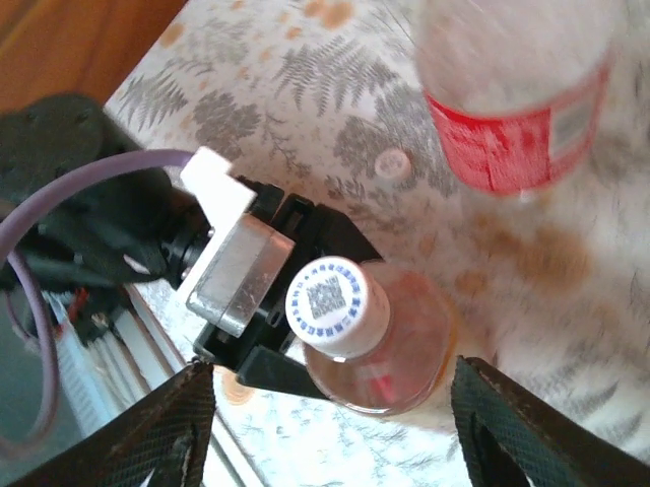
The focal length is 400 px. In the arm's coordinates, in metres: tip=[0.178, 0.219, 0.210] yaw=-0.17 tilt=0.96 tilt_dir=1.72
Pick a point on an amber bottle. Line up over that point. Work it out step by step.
Amber bottle: pixel (412, 339)
Where the gripper would land: (402, 393)
Error right in the image: about 0.007 m
Error up in the image: about 0.018 m
Image right, in the arm's axes = (cos(yaw), sin(yaw)) = (cos(-0.17), sin(-0.17)) = (0.986, -0.169)
Image up, in the arm's axes = (-sin(yaw), cos(yaw)) = (0.169, 0.986)
Move = error right * image right + error up * image up = 0.007 * (0.986, -0.169) + 0.018 * (0.169, 0.986) = (0.010, 0.017) m
Target = tip + move = (0.178, 0.219) + (0.010, 0.017) = (0.188, 0.236) m
Distance to move = sqrt(0.010^2 + 0.017^2) = 0.01972 m
Lined up to begin with (within 0.02 m)? 0.01972 < 0.02, so yes
